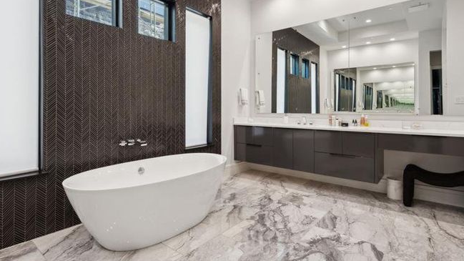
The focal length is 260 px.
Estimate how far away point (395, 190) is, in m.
2.938
